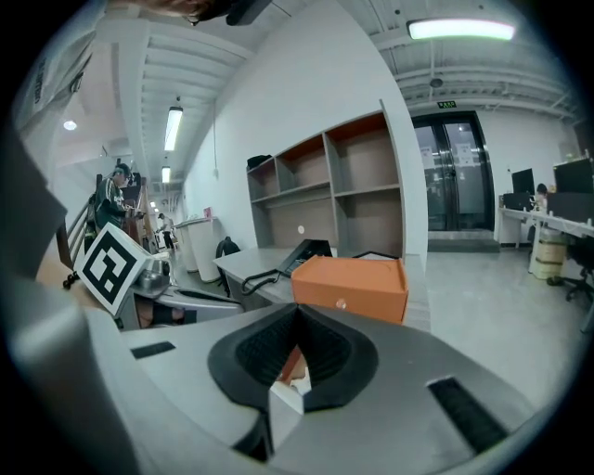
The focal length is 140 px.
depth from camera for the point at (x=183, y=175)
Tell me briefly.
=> The camera sees the point at (x=183, y=175) at a depth of 344.5 centimetres.
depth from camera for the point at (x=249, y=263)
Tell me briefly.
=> The camera sees the point at (x=249, y=263) at a depth of 69.6 centimetres.
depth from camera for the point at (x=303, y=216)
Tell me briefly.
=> The camera sees the point at (x=303, y=216) at a depth of 83.5 centimetres.
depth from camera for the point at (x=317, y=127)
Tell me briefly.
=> The camera sees the point at (x=317, y=127) at a depth of 64.5 centimetres.
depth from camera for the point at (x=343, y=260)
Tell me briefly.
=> The camera sees the point at (x=343, y=260) at a depth of 37.8 centimetres.
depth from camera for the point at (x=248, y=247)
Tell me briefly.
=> The camera sees the point at (x=248, y=247) at a depth of 136.2 centimetres.
